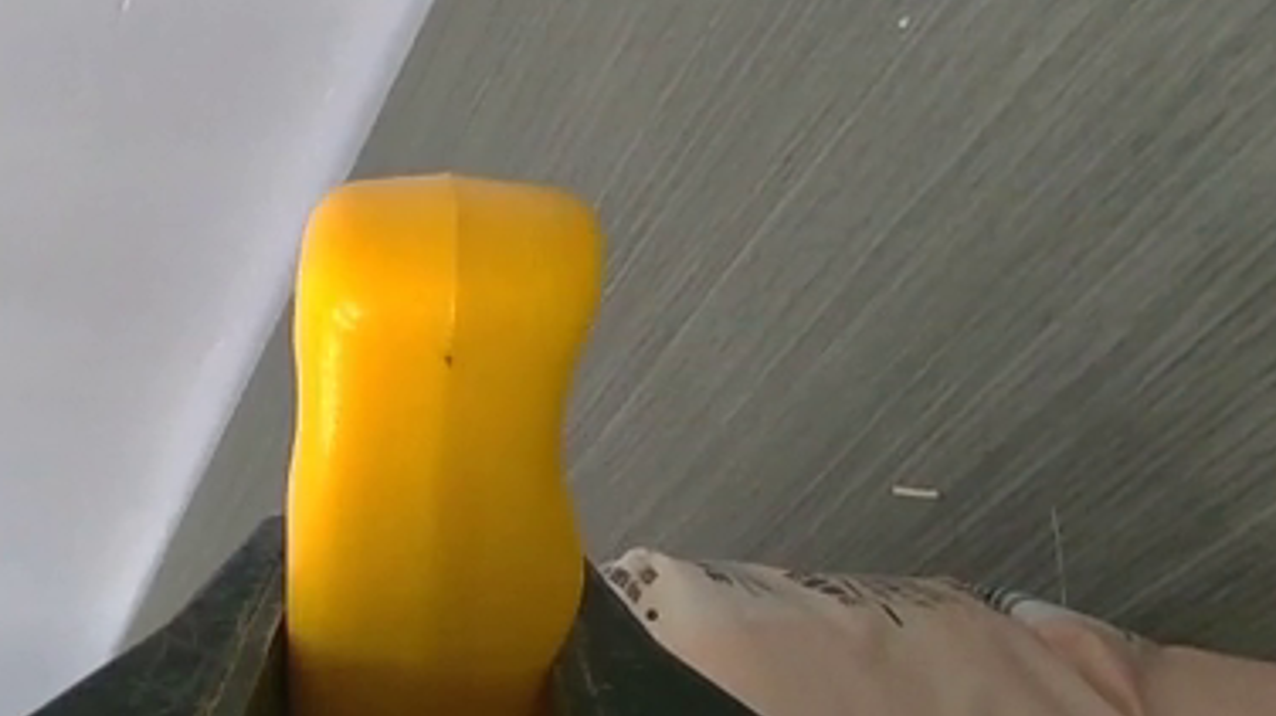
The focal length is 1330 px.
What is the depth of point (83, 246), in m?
0.620
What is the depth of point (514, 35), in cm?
44.9
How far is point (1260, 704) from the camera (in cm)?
21.1
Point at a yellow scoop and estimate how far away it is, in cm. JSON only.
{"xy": [449, 286], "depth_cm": 9.1}
